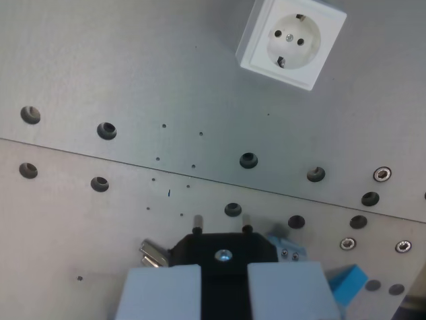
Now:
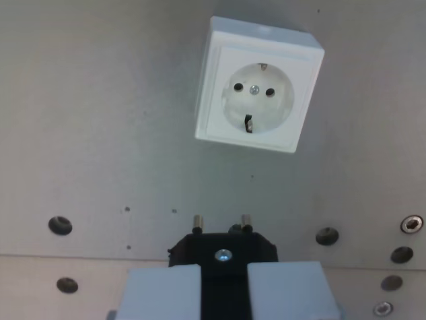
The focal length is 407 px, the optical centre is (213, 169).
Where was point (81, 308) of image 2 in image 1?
[106, 207]
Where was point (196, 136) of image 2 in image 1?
[241, 65]
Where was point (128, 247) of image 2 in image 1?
[158, 159]
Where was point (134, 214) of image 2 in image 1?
[169, 131]
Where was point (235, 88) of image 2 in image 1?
[275, 34]
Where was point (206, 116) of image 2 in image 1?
[253, 49]
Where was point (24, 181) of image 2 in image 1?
[87, 87]
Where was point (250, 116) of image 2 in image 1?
[282, 58]
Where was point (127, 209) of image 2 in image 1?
[164, 126]
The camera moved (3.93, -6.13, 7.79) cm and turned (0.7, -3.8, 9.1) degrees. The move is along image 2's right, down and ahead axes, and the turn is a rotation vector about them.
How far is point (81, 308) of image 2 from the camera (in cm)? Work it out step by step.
Same point in image 1: (106, 207)
Lens distortion: small
Without the rotation = (106, 207) rotated by (-0.7, 3.8, -9.1) degrees = (142, 226)
Shift in y = 226 - 308 = -82 px
Pixels from centre = 226 - 169 = 57 px
Depth = (focal length * move down - pixels from centre * move ahead) / shift = (407 * (-6.13) - 57 * 7.79) / (-82) = (-2494.91 - 444.03) / (-82) = -2938.94 / (-82) = 35.8 cm
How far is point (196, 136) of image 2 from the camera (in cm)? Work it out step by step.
Same point in image 1: (241, 65)
Lens distortion: small
Without the rotation = (241, 65) rotated by (-0.7, 3.8, -9.1) degrees = (252, 64)
Shift in y = 64 - 136 = -72 px
Pixels from centre = 64 - 169 = -105 px
Depth = (focal length * move down - pixels from centre * move ahead) / shift = (407 * (-6.13) - (-105) * 7.79) / (-72) = (-2494.91 - (-817.95)) / (-72) = -1676.96 / (-72) = 23.3 cm
